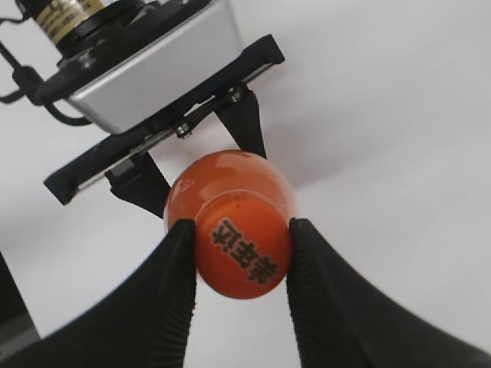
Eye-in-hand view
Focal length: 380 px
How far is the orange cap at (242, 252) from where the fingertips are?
It's 0.6 in.
